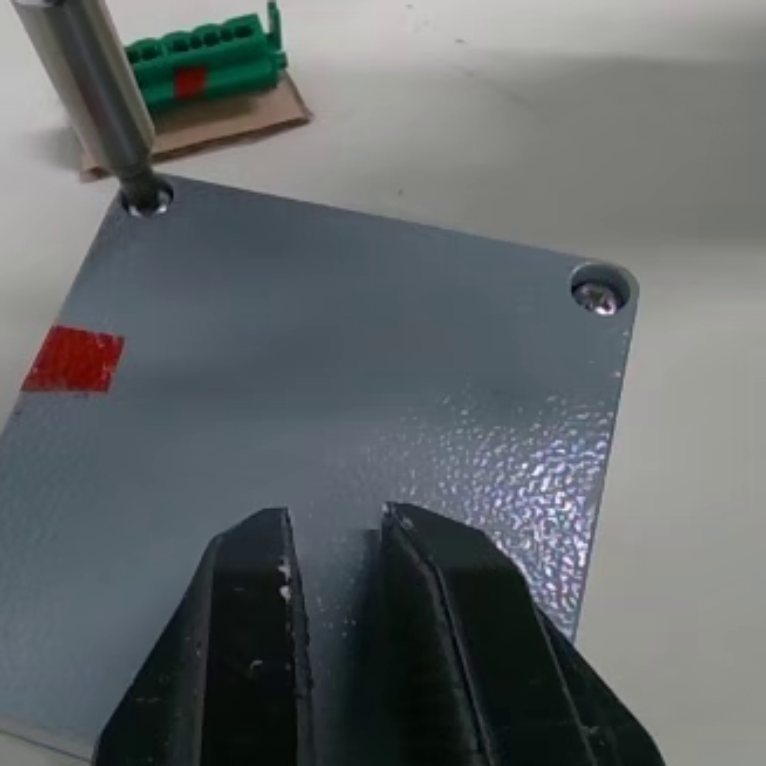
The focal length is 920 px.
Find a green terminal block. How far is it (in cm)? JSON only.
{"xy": [219, 59], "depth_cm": 20.0}
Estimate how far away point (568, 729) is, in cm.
6.5
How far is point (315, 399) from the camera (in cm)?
11.0
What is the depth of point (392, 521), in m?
0.094
